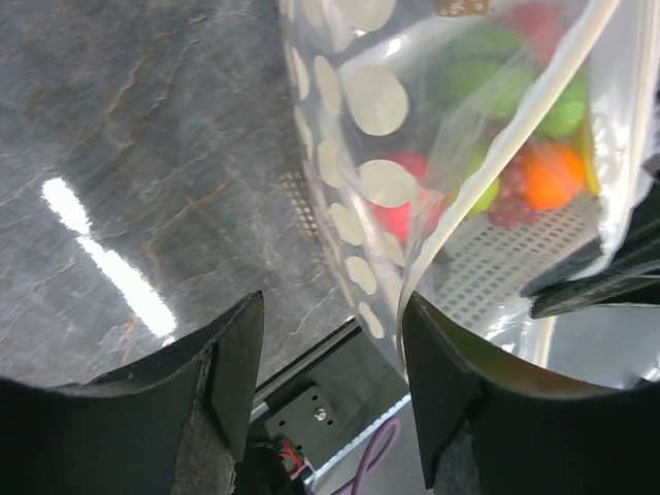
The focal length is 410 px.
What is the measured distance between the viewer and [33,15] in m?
0.250

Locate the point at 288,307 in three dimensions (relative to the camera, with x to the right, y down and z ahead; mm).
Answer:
(-45, 55, 383)

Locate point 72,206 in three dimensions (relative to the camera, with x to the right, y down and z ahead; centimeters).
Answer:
(-18.6, -3.0, 28.2)

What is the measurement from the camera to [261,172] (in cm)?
34.1

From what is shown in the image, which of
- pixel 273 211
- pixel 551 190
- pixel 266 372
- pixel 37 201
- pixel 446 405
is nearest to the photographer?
pixel 446 405

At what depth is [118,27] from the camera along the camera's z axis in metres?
0.271

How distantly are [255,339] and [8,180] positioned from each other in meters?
0.240

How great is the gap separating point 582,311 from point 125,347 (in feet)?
2.107

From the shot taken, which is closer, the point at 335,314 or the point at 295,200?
the point at 295,200

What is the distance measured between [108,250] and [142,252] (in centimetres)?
2.3

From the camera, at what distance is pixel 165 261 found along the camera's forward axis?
32.0 cm

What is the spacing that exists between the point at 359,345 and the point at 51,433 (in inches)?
15.83

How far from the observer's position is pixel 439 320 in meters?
0.117

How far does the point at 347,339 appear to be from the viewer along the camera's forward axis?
42.5cm

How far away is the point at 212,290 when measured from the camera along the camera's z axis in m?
0.345

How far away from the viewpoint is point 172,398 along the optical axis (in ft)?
0.218

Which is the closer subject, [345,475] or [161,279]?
[161,279]
